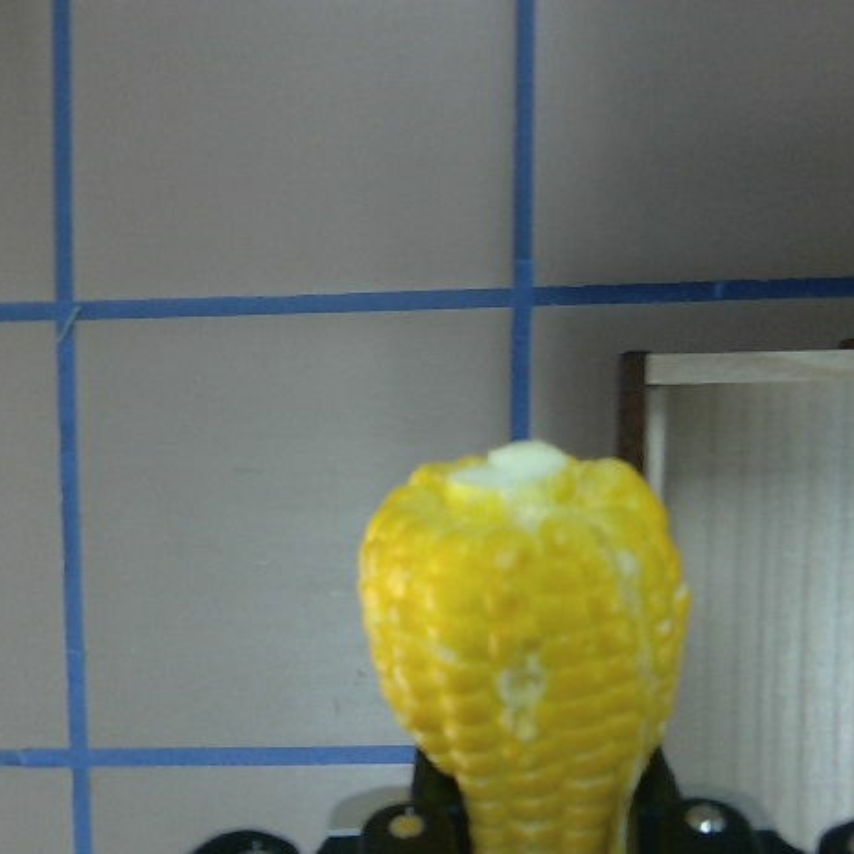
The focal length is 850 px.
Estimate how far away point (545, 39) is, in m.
0.420
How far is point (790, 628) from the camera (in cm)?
43.0
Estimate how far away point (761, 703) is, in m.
0.435
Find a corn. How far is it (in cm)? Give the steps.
Position in the image: (525, 599)
Opposite edges: (376, 662), (678, 662)
Size in the image = 678 − 376 = 302 px
True size ≈ 4.7 cm
Distance = focal length × true size / size in the image = 850 × 4.7 / 302 = 13.2 cm
